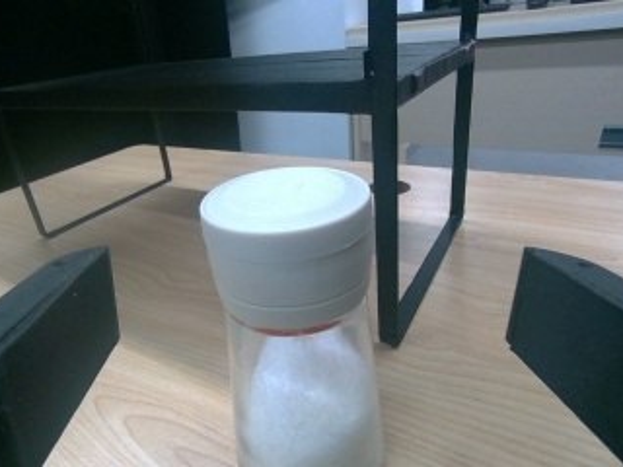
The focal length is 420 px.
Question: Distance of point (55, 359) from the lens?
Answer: 0.07 m

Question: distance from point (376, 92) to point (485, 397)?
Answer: 0.17 m

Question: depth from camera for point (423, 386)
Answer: 0.25 m

